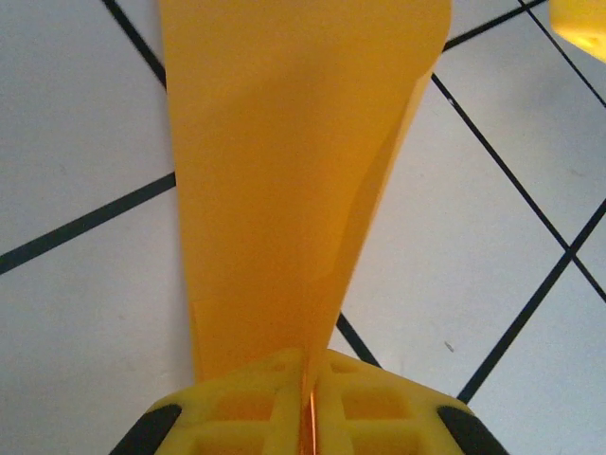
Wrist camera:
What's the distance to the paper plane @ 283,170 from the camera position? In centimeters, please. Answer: 10.9 cm
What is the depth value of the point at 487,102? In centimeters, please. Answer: 16.3 cm
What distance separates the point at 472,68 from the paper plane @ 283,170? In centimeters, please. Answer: 11.4 cm
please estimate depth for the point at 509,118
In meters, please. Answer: 0.165 m
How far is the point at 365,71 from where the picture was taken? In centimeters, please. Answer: 13.4 cm
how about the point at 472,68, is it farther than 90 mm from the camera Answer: yes
